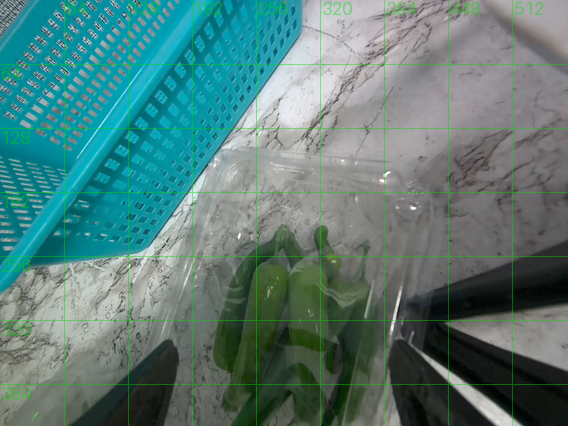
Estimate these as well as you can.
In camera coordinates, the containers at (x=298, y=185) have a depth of 0.19 meters.
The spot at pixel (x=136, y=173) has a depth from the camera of 0.17 meters.
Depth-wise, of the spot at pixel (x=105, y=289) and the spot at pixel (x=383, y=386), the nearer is the spot at pixel (x=383, y=386).
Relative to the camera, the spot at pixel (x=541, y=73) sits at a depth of 0.16 meters.
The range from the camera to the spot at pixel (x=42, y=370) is 0.22 meters.
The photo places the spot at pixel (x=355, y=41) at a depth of 0.21 meters.
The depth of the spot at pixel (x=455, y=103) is 0.17 meters.
